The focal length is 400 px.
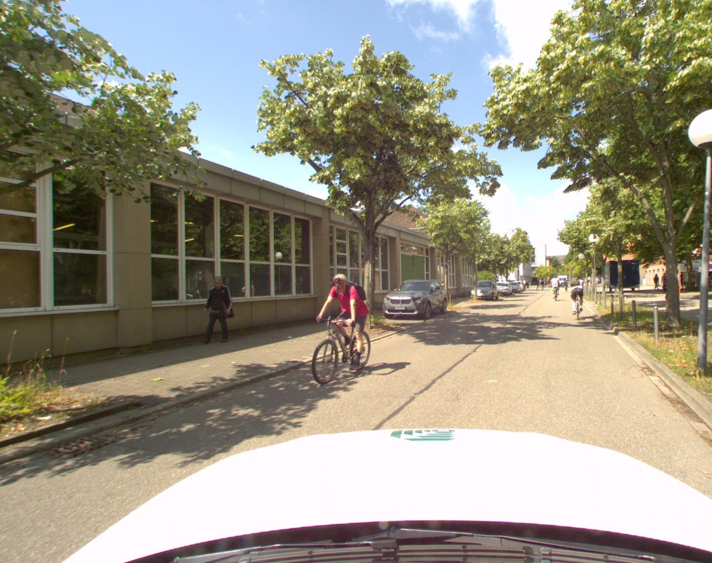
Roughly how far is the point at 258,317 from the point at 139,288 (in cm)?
430

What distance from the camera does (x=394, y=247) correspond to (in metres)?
23.1

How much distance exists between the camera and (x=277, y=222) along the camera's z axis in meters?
16.4

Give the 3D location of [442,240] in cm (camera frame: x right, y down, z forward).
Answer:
(468, -217, 2063)

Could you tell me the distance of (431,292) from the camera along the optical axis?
17.1 meters

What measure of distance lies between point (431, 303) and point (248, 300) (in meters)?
7.37

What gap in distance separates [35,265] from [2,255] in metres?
0.52

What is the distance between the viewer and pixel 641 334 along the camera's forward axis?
28.7 ft

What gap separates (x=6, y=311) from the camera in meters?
8.31

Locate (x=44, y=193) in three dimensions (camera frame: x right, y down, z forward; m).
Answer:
(-5.97, -1.71, 8.85)

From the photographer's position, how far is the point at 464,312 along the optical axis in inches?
764

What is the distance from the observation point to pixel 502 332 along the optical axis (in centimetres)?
1104

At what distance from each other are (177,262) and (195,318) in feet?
5.06

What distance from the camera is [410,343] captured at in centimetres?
1004

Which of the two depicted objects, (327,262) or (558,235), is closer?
(327,262)

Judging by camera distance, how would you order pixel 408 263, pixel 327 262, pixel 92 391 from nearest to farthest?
pixel 92 391 < pixel 327 262 < pixel 408 263

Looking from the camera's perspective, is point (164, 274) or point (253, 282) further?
point (253, 282)

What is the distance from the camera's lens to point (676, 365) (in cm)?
560

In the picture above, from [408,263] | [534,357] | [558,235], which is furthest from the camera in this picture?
[558,235]

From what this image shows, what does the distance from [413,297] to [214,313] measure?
7.72 meters

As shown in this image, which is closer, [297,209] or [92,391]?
[92,391]

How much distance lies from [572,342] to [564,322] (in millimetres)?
4933

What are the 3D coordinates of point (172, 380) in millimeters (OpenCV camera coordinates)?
(-2882, 1579, 6984)
